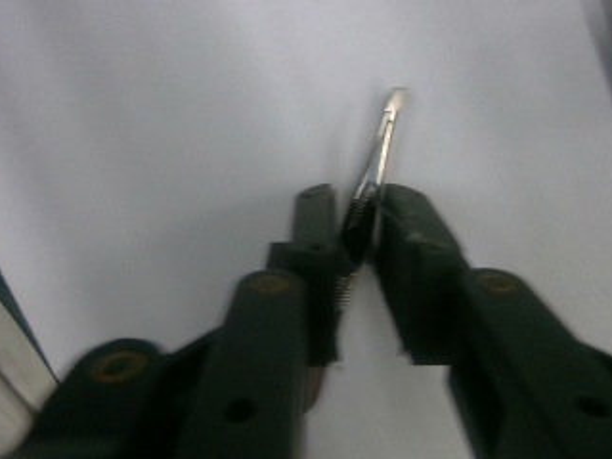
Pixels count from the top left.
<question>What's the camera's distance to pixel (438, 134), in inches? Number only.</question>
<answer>4.1</answer>
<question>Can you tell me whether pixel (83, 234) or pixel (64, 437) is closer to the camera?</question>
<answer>pixel (64, 437)</answer>
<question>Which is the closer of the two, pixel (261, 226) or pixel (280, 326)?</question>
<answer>pixel (280, 326)</answer>
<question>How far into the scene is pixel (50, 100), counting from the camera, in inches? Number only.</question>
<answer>4.3</answer>
